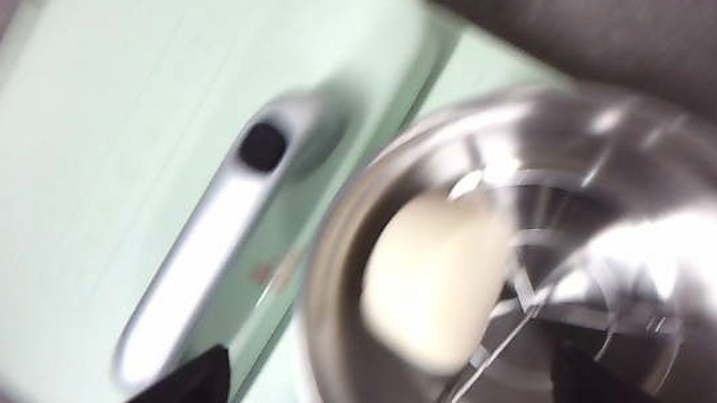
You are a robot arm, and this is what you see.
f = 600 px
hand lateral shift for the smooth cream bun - Right by 1.5cm
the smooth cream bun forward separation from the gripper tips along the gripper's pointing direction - 7.7cm
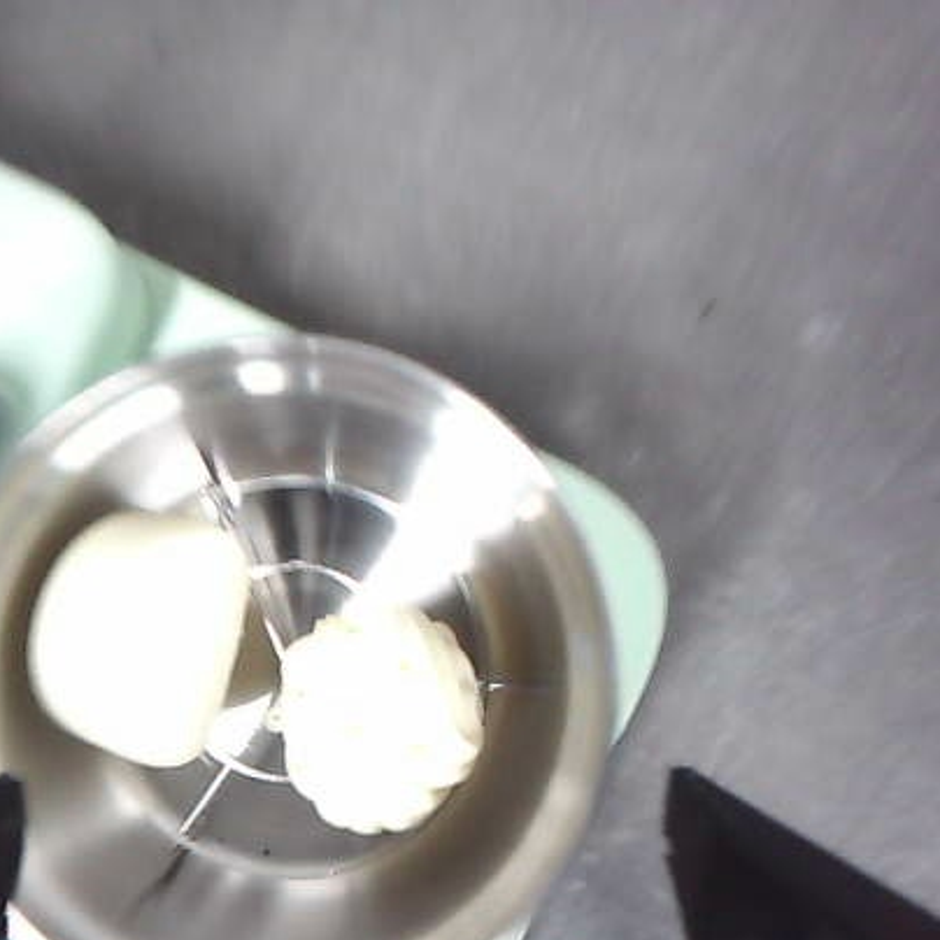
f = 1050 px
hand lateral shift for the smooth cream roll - Left by 5.1cm
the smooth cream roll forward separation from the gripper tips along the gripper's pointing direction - 12.6cm
